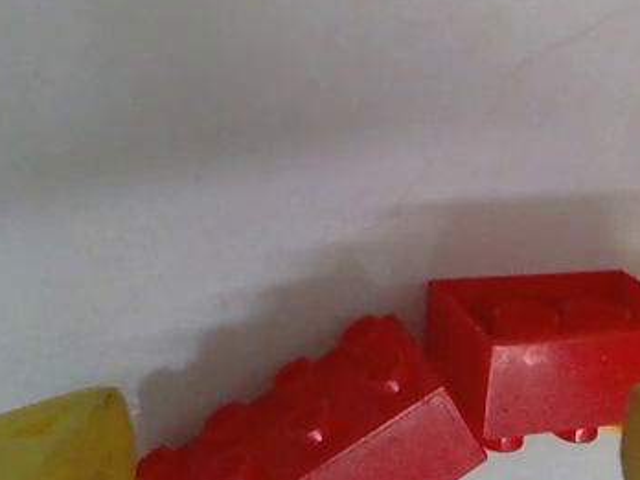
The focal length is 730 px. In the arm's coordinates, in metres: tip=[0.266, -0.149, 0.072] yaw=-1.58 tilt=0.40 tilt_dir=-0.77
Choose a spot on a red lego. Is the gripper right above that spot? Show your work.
Red lego: at (293, 477)
Where the gripper would land: (298, 284)
Offset right in the image ≈ -0.007 m
Offset up in the image ≈ -0.024 m
Image right, in the arm's axes = (cos(yaw), sin(yaw)) = (cos(-1.58), sin(-1.58)) = (-0.009, -1.000)
Image up, in the arm's axes = (-sin(yaw), cos(yaw)) = (1.000, -0.009)
Move = offset right · image right + offset up · image up = -0.007 · (-0.009, -1.000) + (-0.024) · (1.000, -0.009) = (-0.024, 0.007) m
Target = tip + move = (0.266, -0.149) + (-0.024, 0.007) = (0.242, -0.142) m
Length of the move = √((-0.024)² + 0.007²) = 0.025 m
Lined up (within 0.02 m)? 0.025 ≥ 0.02, so no
